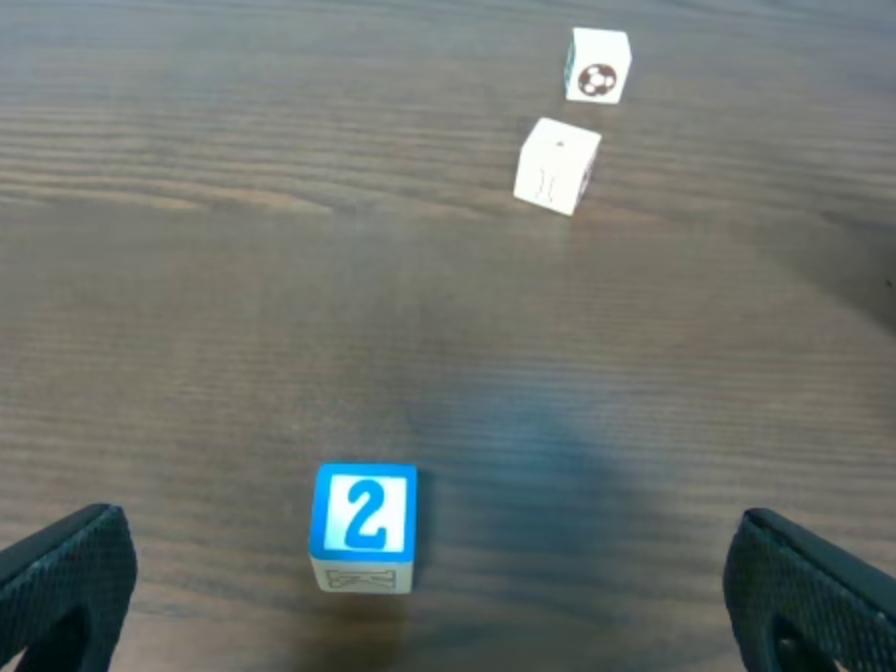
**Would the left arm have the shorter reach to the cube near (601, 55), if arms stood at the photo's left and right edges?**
no

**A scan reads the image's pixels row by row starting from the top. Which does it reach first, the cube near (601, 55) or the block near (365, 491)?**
the cube

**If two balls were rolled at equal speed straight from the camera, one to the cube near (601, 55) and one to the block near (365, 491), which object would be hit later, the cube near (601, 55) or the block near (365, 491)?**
the cube

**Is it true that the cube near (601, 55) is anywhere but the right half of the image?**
no

